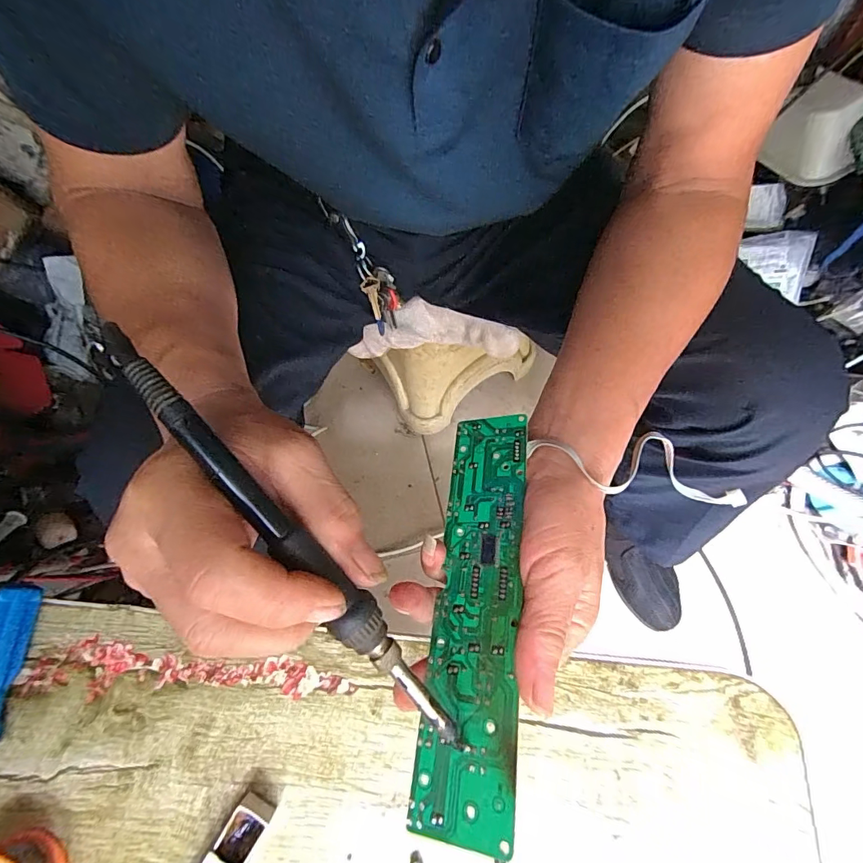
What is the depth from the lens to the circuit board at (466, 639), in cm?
23.2
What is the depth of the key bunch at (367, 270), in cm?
48.5
